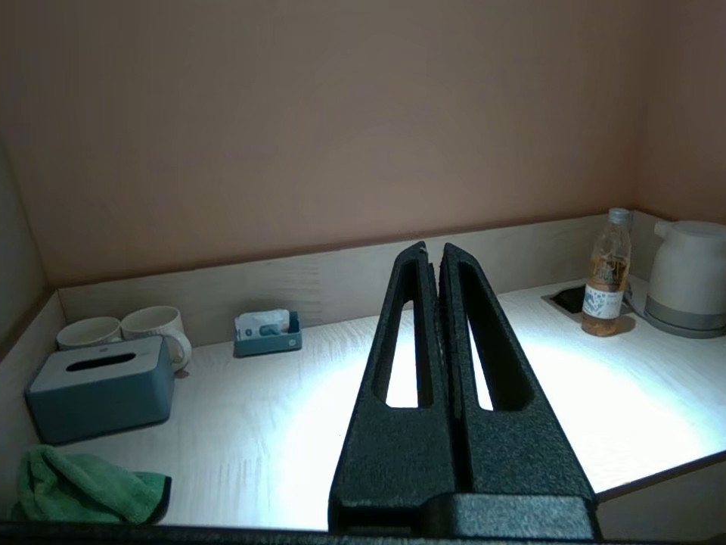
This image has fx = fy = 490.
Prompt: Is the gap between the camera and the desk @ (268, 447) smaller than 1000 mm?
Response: yes

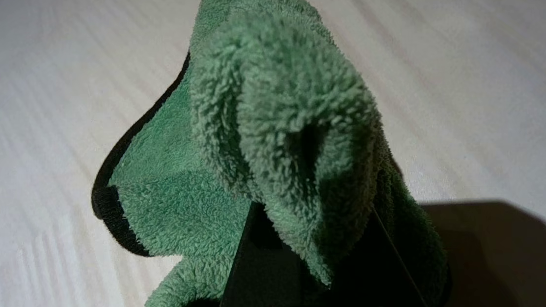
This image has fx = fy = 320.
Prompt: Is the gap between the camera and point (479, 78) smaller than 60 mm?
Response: no

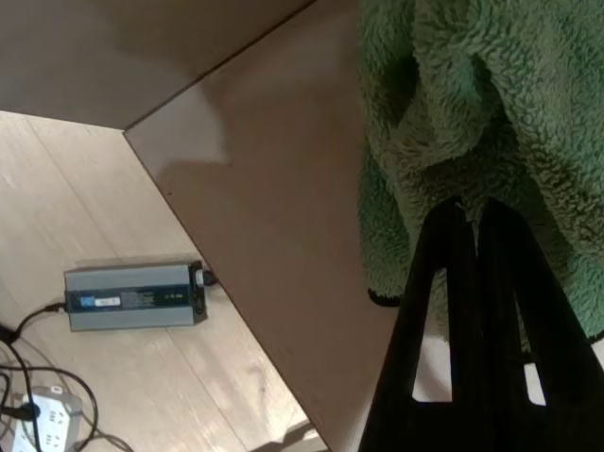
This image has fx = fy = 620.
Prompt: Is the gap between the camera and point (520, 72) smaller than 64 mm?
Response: no

